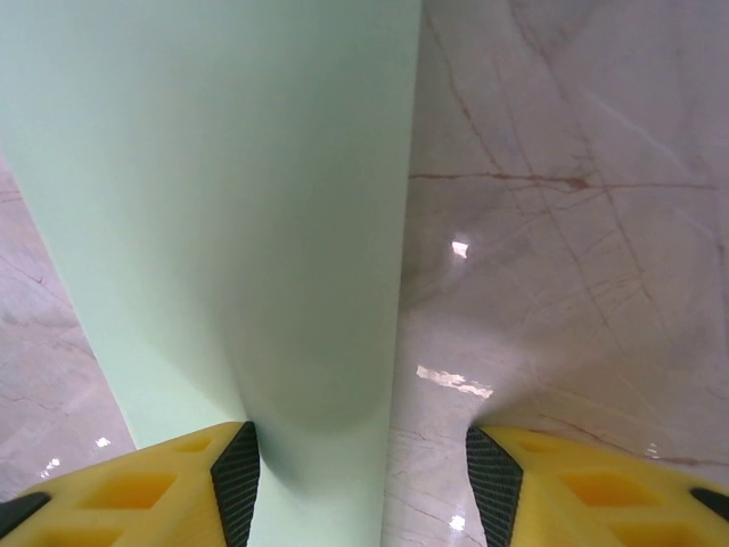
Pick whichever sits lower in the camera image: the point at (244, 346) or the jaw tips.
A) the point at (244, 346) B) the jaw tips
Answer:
B)
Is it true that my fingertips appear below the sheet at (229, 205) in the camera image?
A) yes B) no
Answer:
A)
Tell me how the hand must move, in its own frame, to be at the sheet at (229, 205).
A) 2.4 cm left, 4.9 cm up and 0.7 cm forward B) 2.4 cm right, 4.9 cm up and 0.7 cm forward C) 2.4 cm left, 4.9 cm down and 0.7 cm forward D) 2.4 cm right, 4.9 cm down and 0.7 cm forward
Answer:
A)
